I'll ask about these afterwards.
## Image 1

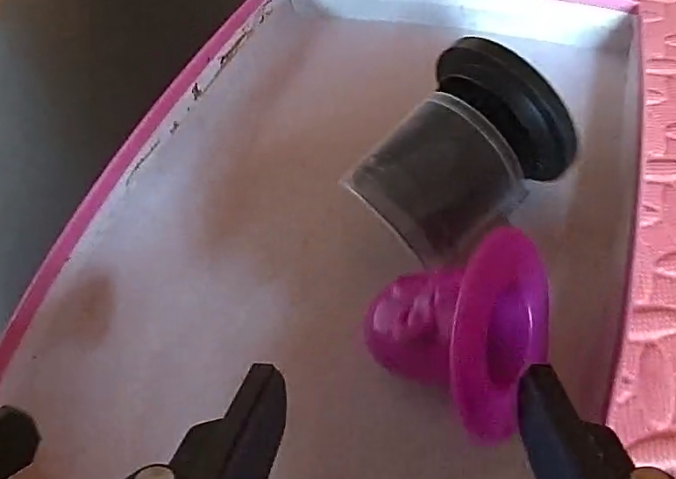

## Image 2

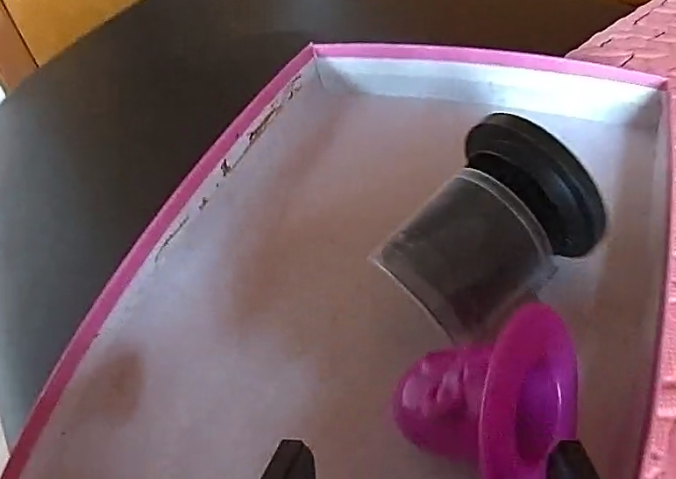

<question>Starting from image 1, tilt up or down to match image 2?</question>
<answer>up</answer>
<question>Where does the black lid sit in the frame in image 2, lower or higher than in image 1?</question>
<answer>lower</answer>
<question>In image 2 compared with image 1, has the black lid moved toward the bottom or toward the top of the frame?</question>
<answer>toward the bottom</answer>
